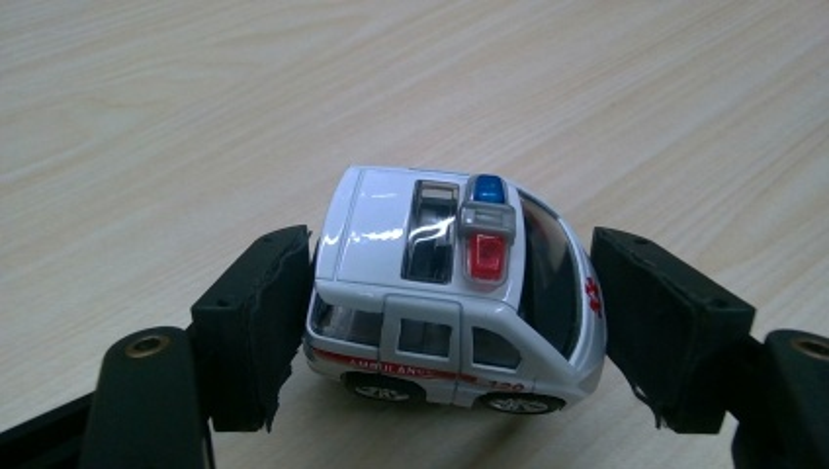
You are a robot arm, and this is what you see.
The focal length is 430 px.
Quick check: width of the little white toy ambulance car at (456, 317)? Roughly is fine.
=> About 5 centimetres
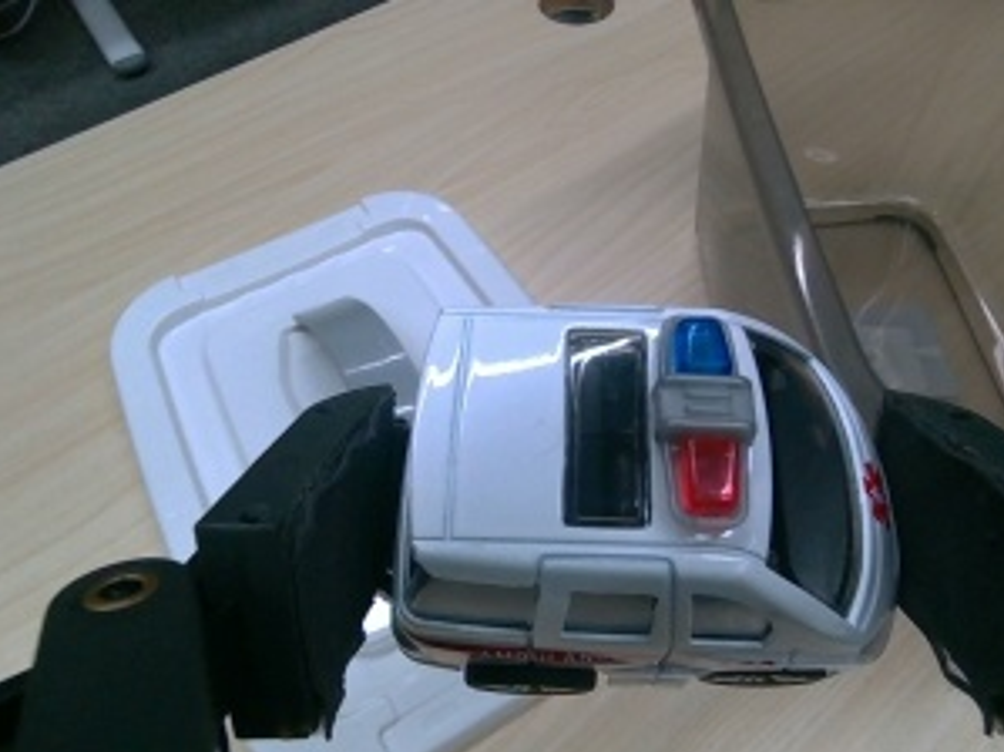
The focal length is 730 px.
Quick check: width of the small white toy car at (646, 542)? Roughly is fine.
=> About 6 centimetres
